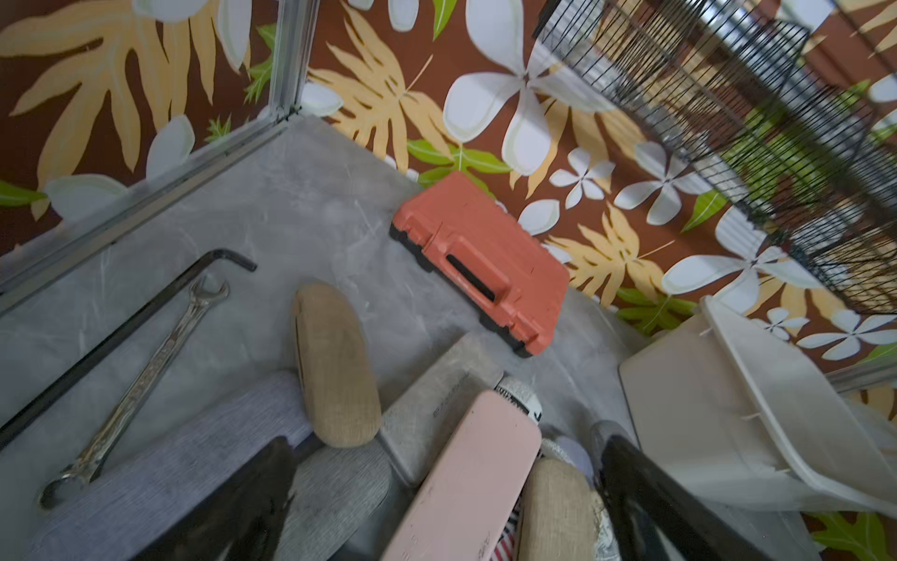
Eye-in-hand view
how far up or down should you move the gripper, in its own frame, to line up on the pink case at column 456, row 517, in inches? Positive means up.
-7
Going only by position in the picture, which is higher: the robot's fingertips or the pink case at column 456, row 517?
the robot's fingertips
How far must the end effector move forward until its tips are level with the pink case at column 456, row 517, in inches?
3
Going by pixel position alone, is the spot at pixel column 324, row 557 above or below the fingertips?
below
